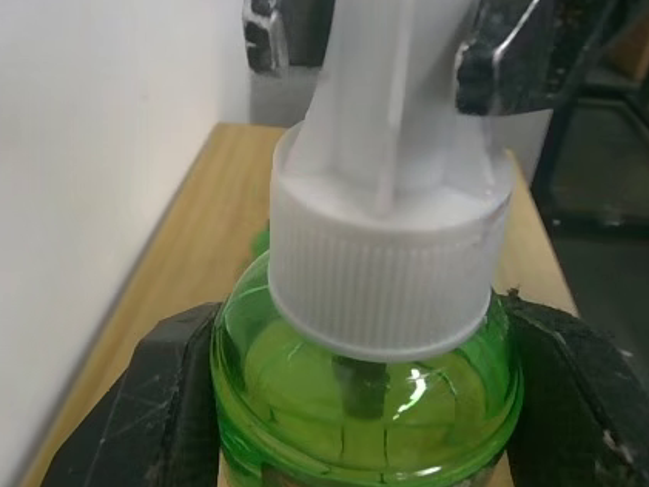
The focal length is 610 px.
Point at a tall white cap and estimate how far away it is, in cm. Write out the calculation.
Position in the image: (393, 184)
Opposite edges: (302, 121), (504, 158)
Apparent size = sqrt((504 - 302)**2 + (158 - 121)**2) = 205 px
Physical size ~ 2.1 cm
Depth = focal length * physical size / apparent size = 610 * 2.1 / 205 = 6.2 cm
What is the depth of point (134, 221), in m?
0.413
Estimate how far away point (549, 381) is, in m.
0.073
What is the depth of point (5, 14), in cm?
24.0
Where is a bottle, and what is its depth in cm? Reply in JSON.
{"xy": [366, 375], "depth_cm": 6.8}
